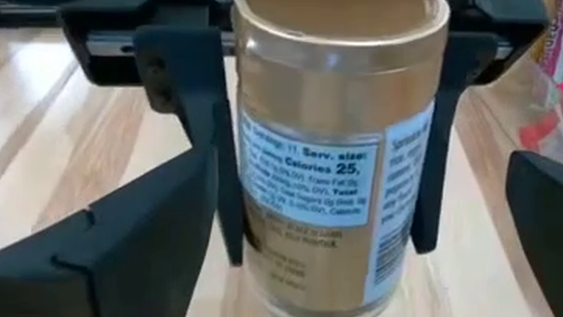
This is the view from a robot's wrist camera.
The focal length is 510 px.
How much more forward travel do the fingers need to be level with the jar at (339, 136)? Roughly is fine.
2 centimetres
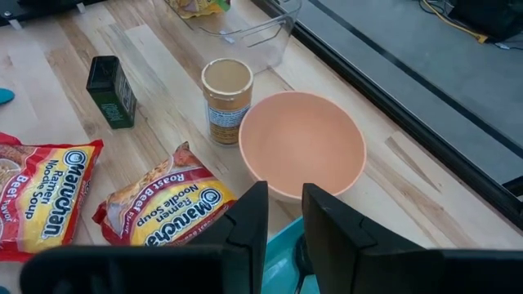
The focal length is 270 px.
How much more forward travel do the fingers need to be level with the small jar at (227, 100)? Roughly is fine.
19 centimetres
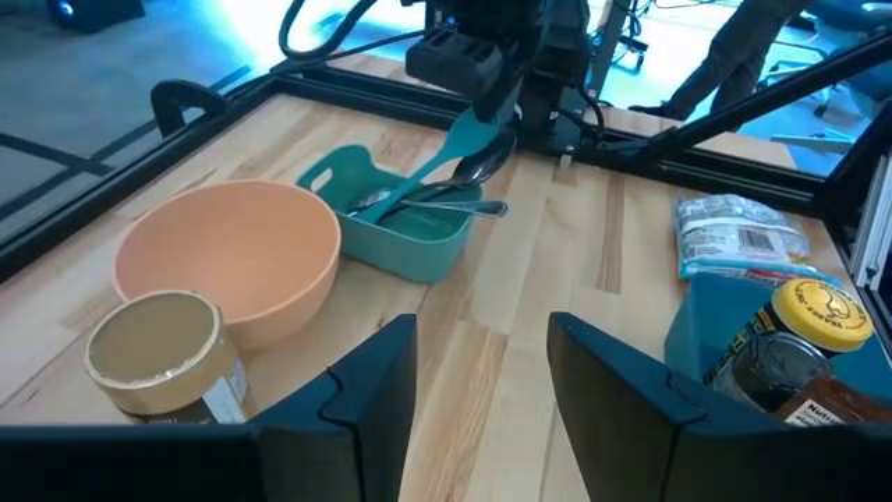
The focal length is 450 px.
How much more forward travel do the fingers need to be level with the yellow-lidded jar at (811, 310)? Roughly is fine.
14 centimetres
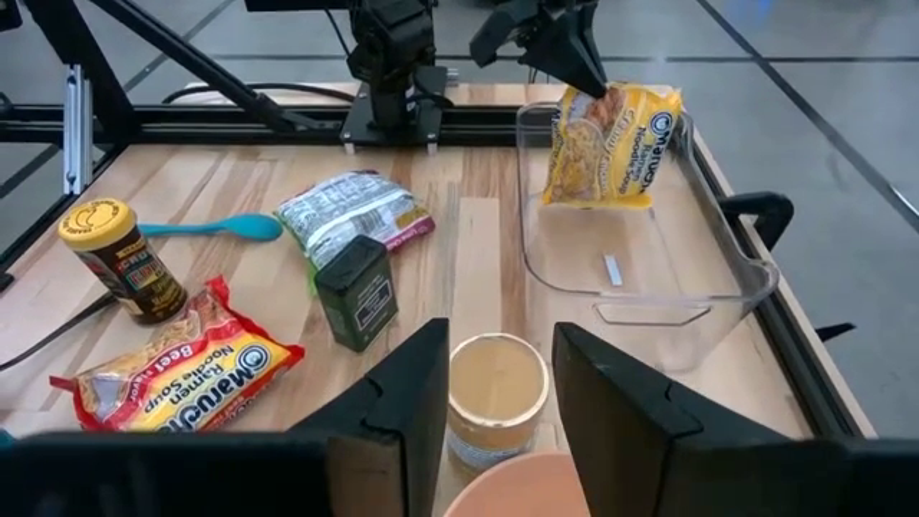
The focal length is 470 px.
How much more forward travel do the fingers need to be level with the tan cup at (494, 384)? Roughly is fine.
12 centimetres
